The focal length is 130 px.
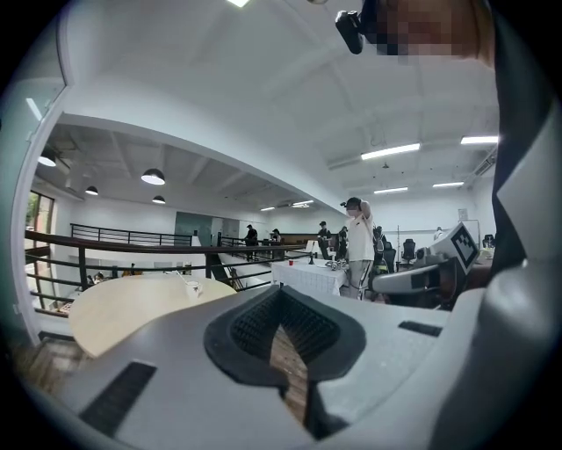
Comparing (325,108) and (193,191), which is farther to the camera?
(193,191)

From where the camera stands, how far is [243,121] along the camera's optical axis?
1.830m

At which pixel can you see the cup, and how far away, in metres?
(193, 286), 0.672 metres

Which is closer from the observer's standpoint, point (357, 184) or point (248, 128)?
point (248, 128)

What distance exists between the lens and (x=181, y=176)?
5.068 m

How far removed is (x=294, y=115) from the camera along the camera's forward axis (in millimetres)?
2413

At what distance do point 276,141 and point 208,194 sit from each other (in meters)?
5.946

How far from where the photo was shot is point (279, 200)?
7.586 meters

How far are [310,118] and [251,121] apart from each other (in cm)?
138.4

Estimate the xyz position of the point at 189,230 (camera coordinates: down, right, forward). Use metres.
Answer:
(0.475, -4.976, 6.423)

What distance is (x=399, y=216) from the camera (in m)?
4.737

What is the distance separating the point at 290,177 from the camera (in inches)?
101.64

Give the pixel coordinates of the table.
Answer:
(123, 309)

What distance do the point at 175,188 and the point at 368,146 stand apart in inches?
320.77

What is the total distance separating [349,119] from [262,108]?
6.190 ft

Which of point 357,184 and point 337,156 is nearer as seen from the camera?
point 337,156

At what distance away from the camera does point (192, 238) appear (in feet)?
20.641

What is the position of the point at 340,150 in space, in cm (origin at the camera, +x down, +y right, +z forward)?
(-210.3, 177.0, 342.7)

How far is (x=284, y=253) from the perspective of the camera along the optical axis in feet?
7.958
